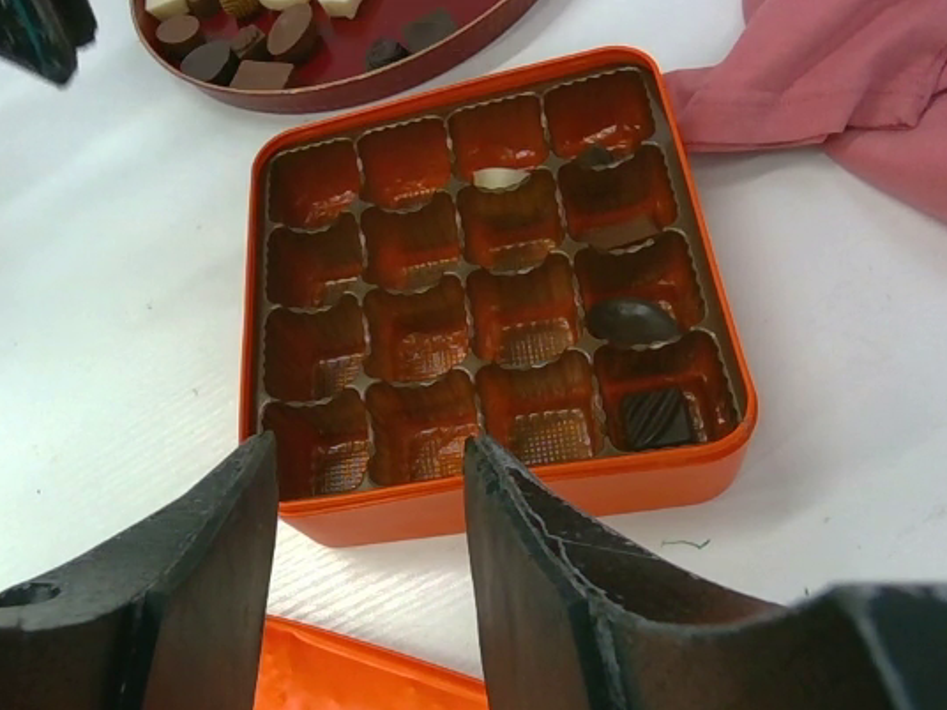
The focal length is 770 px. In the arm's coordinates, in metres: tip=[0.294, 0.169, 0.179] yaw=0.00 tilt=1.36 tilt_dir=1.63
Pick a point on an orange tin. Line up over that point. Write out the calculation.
Orange tin: at (428, 279)
Where the gripper would land: (493, 597)
Gap right in the image ~ -0.017 m
Gap up in the image ~ 0.136 m
Image right, in the arm's axes = (cos(yaw), sin(yaw)) = (cos(0.00), sin(0.00)) = (1.000, 0.000)
Image up, in the arm's axes = (-sin(yaw), cos(yaw)) = (0.000, 1.000)
Move = gap right * image right + gap up * image up = -0.017 * (1.000, 0.000) + 0.136 * (0.000, 1.000) = (-0.017, 0.136) m
Goal = tip + move = (0.294, 0.169) + (-0.017, 0.136) = (0.277, 0.305) m
Length of the move = sqrt((-0.017)**2 + 0.136**2) = 0.137 m
Lined up before moving (within 0.02 m)? 0.137 >= 0.02, so no
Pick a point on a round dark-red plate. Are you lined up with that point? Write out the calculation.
Round dark-red plate: at (486, 2)
Where the gripper would land: (493, 597)
Gap right in the image ~ 0.021 m
Gap up in the image ~ 0.319 m
Image right, in the arm's axes = (cos(yaw), sin(yaw)) = (cos(0.00), sin(0.00)) = (1.000, 0.000)
Image up, in the arm's axes = (-sin(yaw), cos(yaw)) = (0.000, 1.000)
Move = gap right * image right + gap up * image up = 0.021 * (1.000, 0.000) + 0.319 * (0.000, 1.000) = (0.021, 0.319) m
Goal = tip + move = (0.294, 0.169) + (0.021, 0.319) = (0.315, 0.488) m
Length of the move = sqrt(0.021**2 + 0.319**2) = 0.320 m
Lined up (within 0.02 m)? 0.320 >= 0.02, so no
